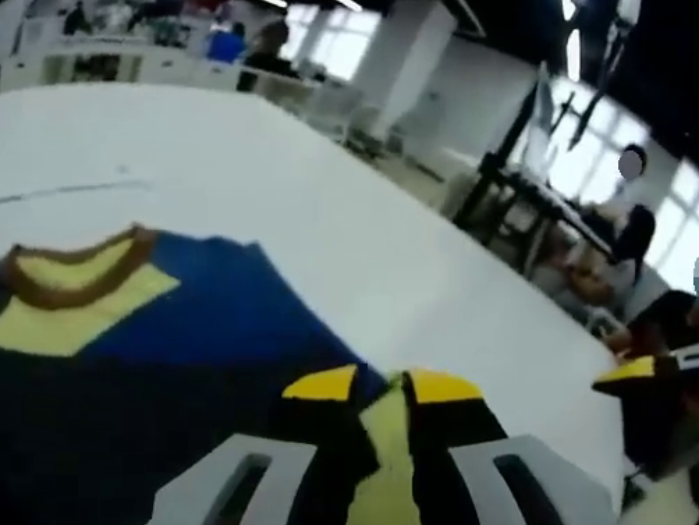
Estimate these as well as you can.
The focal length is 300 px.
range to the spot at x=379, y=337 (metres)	0.220
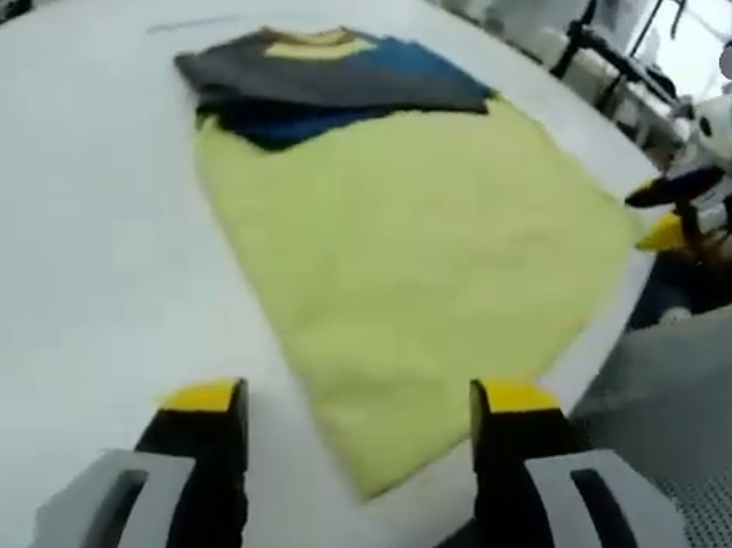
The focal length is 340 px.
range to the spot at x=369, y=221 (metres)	0.192
